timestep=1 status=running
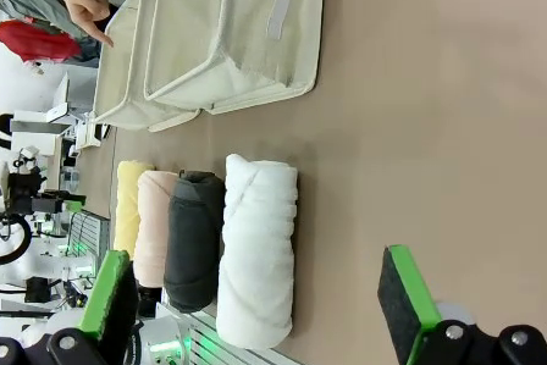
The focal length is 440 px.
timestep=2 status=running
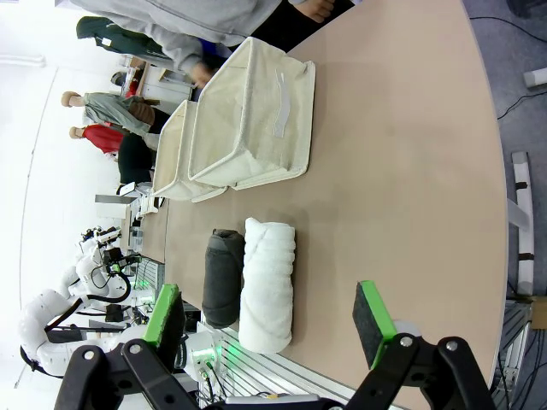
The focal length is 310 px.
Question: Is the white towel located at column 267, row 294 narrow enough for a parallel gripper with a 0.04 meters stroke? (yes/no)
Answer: no

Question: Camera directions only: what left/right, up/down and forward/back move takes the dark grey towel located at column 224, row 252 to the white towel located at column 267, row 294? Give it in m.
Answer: right 0.09, down 0.04, back 0.15

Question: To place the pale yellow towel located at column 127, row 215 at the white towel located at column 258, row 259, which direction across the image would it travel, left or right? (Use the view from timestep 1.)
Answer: right

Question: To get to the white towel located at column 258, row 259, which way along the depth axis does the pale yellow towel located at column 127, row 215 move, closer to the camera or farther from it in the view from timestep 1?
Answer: closer

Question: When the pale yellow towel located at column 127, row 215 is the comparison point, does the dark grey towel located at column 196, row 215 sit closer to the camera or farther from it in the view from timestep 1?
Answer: closer

